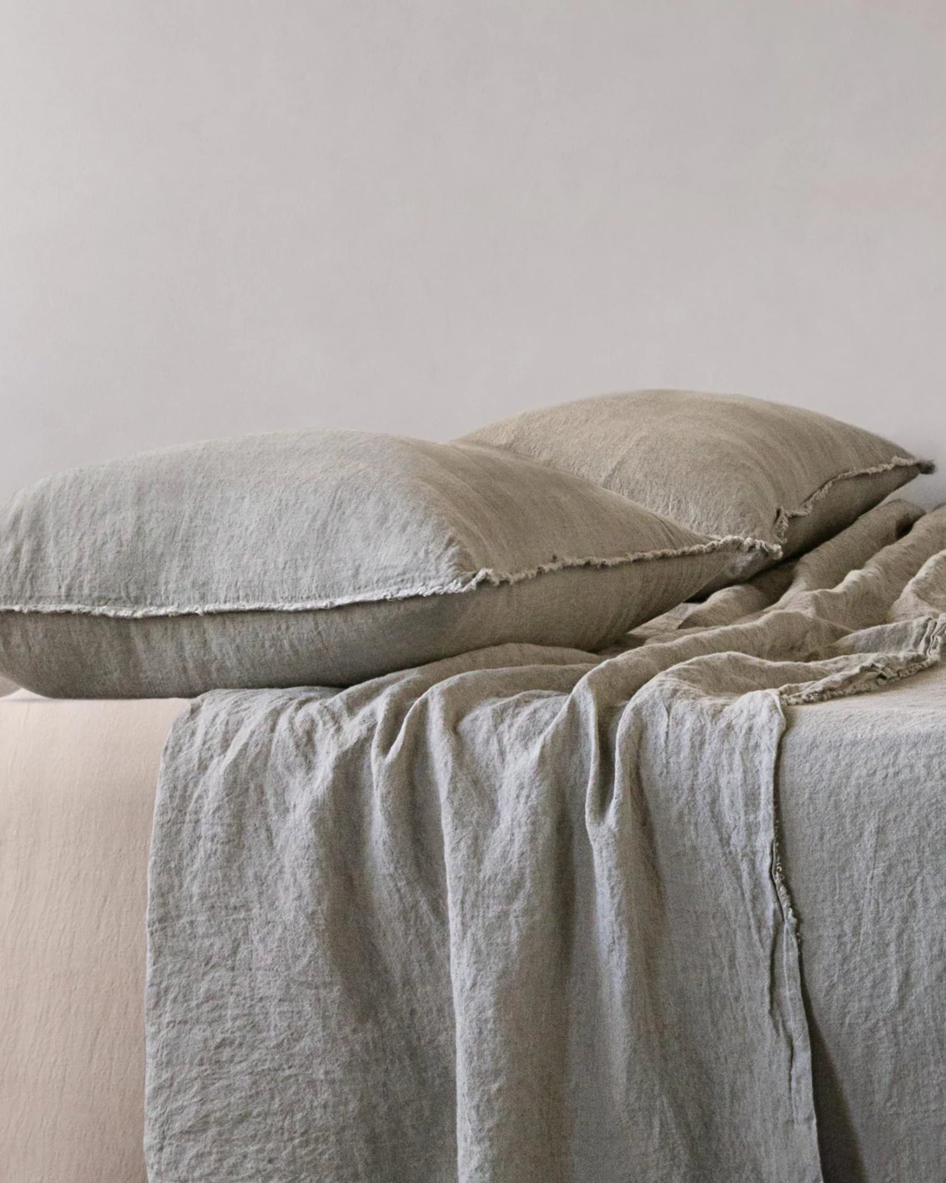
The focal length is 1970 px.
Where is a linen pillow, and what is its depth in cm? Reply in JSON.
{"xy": [719, 465], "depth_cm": 200.0}
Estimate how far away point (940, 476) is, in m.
2.60
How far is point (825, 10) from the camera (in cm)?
255.5
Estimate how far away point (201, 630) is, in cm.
151.1
